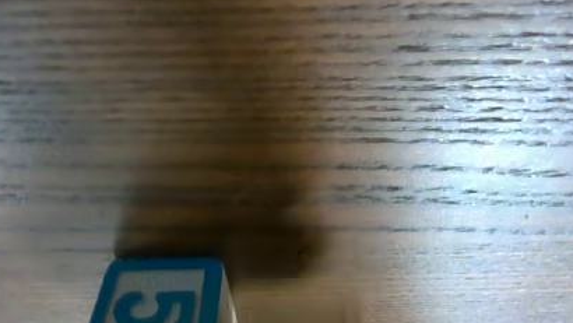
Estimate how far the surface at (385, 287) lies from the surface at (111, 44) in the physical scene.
9.4 cm

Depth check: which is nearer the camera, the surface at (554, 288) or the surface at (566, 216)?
the surface at (566, 216)

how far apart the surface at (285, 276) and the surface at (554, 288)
7.9 cm

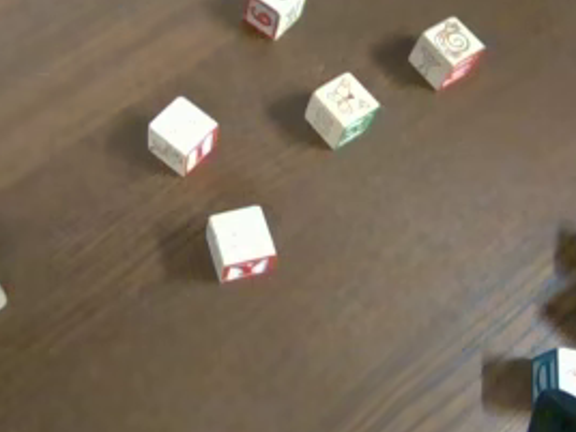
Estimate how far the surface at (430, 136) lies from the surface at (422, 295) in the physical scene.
11.2 cm

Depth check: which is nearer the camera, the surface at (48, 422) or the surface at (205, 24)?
the surface at (48, 422)

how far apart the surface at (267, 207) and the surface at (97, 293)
11.6 cm

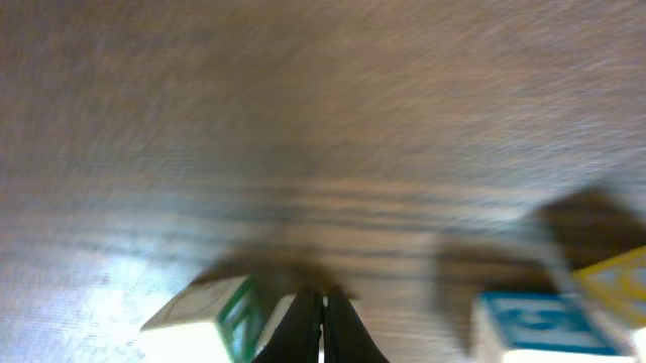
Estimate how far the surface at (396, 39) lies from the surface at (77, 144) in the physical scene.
13.2 cm

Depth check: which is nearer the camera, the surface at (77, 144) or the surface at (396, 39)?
the surface at (396, 39)

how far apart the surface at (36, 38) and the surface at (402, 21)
14.0 cm

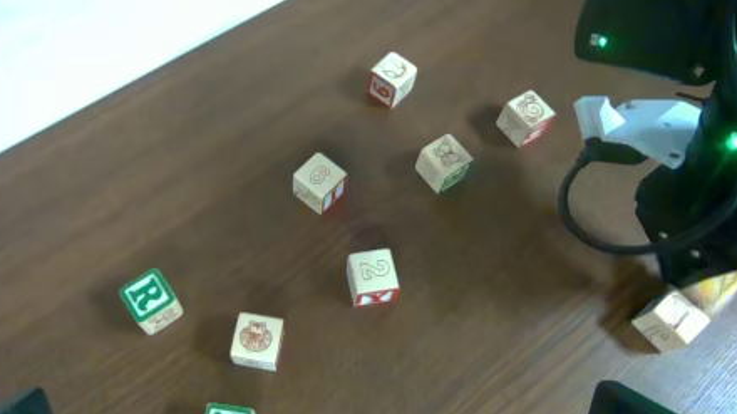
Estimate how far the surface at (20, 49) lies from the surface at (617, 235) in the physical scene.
48.6 cm

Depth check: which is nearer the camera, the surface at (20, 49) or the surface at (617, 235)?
the surface at (20, 49)

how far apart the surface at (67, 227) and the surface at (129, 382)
13.7 cm

